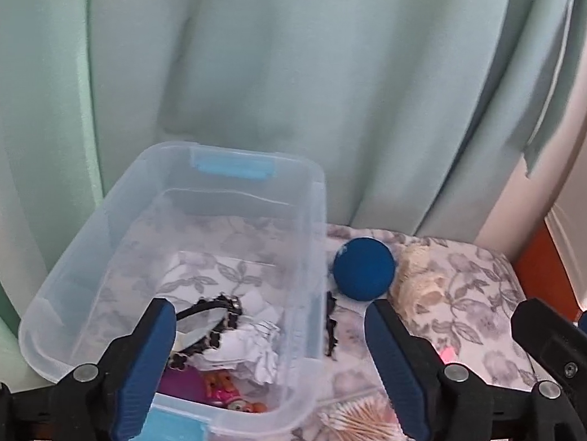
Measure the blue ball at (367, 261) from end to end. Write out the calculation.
Actual size: about 7.8 cm
Endpoints: (350, 299), (377, 240)
Size in pixels = sqrt((377 - 350)^2 + (299 - 240)^2) = 65 px
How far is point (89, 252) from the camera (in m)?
0.286
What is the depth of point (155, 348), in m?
0.090
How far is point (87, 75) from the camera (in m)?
0.333
